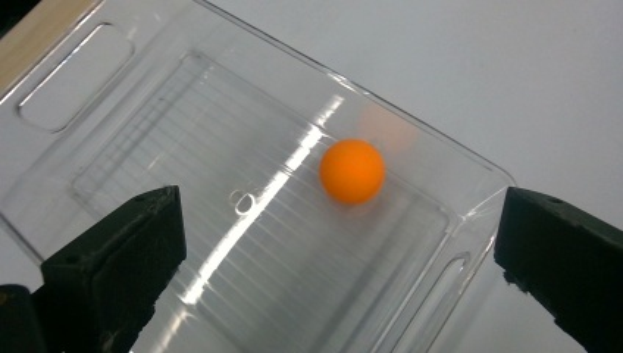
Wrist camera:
| depth separation the point at 350,240 to the point at 109,52 | 7.8 centimetres |
| spatial distance the point at 467,259 to the point at 616,184 | 10.9 centimetres |
| estimated depth of the point at 616,184 | 20.5 centimetres |
